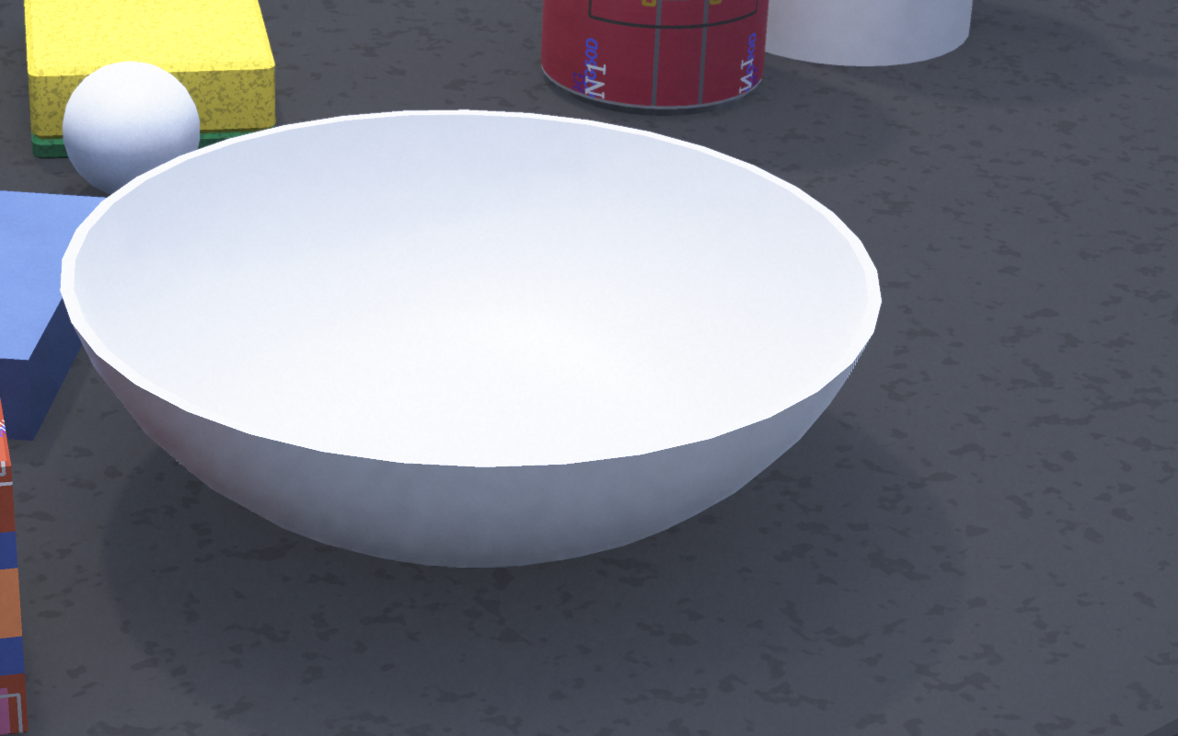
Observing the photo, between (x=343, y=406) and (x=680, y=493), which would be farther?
(x=343, y=406)

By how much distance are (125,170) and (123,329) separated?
14.2 cm

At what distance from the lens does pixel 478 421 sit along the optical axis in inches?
26.68

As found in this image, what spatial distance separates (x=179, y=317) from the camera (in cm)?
67.1

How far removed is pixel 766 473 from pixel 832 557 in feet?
0.134

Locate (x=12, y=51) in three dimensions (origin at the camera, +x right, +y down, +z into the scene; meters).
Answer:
(-0.192, -0.105, 0.898)

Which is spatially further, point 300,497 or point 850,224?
point 850,224

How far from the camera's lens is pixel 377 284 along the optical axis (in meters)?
0.712

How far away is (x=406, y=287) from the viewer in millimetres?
713

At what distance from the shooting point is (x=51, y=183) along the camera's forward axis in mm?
805

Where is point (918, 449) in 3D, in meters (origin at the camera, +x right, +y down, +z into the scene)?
(0.083, 0.021, 0.683)

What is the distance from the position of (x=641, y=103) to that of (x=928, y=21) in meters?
0.117

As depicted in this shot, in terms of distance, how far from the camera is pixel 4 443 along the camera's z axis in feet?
1.757

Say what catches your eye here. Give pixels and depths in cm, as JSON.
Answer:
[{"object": "bowl", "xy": [469, 327], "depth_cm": 71.1}, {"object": "ball", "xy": [128, 123], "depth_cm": 77.3}]

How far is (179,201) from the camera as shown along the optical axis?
683 millimetres

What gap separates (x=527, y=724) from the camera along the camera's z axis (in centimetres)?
57.0

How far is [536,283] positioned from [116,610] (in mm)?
165
